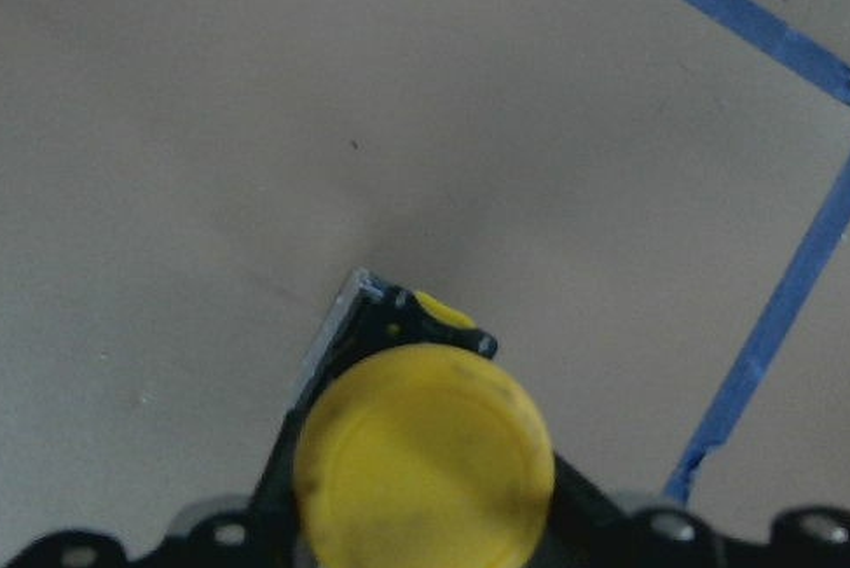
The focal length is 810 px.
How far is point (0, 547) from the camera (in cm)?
20.6
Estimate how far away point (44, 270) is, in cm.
20.4
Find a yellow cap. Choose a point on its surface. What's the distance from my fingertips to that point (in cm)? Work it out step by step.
Where the fingertips would meet: at (401, 458), depth ≈ 16.0 cm
Yellow cap: at (426, 467), depth ≈ 12.6 cm
Ahead = object depth − fingertip depth = 12.6 − 16.0 = -3.4 cm
Right of the fingertips ≈ 0.1 cm
Down from the fingertips ≈ -1.1 cm
Distance = √(ahead² + right² + down²) = √((-3.4)² + 0.1² + (-1.1)²) = 3.6 cm
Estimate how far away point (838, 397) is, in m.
0.233
